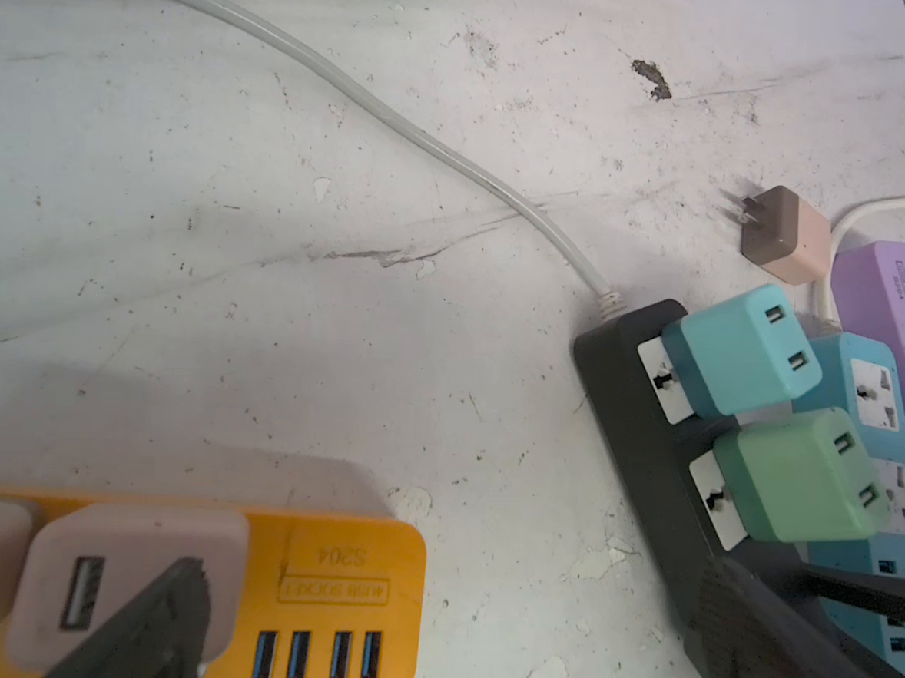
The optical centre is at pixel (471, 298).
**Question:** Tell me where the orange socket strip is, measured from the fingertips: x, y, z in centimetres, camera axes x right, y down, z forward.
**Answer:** (-3.9, 3.0, 6.6)

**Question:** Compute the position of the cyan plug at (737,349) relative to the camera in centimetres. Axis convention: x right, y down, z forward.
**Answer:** (10.5, 1.9, 19.7)

